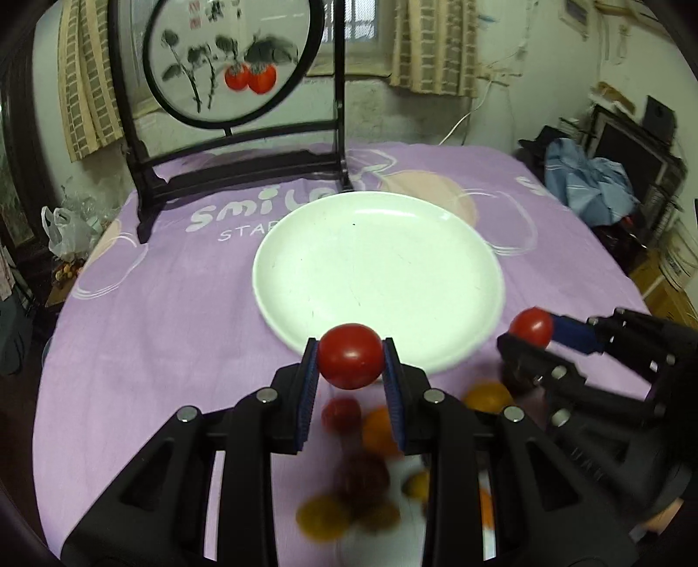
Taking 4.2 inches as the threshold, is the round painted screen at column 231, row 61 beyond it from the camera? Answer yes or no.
Yes

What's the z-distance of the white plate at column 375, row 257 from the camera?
12.1 inches

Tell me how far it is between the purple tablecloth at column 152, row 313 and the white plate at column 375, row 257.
10.5 inches

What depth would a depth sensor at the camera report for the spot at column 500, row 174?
17.7 inches

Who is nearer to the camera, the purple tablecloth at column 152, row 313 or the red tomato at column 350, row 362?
The red tomato

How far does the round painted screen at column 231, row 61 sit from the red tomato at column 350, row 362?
15.3 inches

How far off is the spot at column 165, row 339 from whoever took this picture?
8.9 inches

